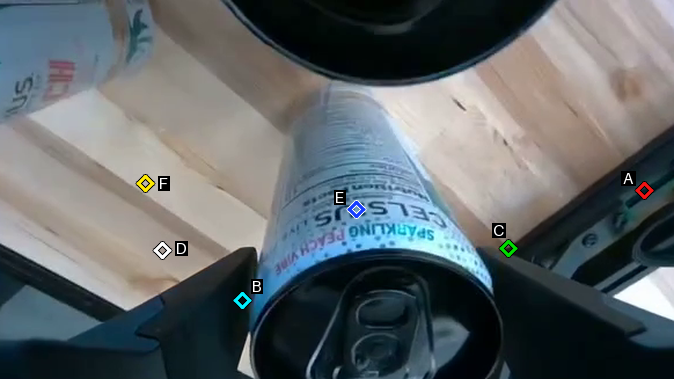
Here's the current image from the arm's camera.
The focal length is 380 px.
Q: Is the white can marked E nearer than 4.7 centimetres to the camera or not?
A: Nope.
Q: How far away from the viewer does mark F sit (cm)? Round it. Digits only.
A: 23
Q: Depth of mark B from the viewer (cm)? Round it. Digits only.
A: 9
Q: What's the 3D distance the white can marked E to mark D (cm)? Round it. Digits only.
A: 20
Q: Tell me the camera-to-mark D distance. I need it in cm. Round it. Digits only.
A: 25
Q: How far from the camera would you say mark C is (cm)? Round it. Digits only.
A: 26
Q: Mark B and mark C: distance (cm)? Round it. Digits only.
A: 22
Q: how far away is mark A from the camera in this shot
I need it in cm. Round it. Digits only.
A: 22
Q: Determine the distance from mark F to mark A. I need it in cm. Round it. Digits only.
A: 30
